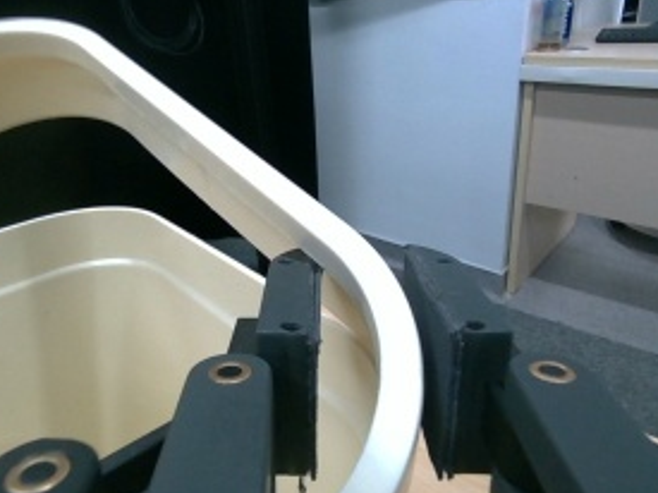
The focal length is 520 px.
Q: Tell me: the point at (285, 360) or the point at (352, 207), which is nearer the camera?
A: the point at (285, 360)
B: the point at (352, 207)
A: A
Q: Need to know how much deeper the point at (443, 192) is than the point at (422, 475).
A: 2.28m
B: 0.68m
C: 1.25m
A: C
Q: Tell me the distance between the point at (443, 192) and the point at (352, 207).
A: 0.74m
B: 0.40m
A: B
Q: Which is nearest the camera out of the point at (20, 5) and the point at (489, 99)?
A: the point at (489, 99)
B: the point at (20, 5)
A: B
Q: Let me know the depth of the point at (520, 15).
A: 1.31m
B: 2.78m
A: A
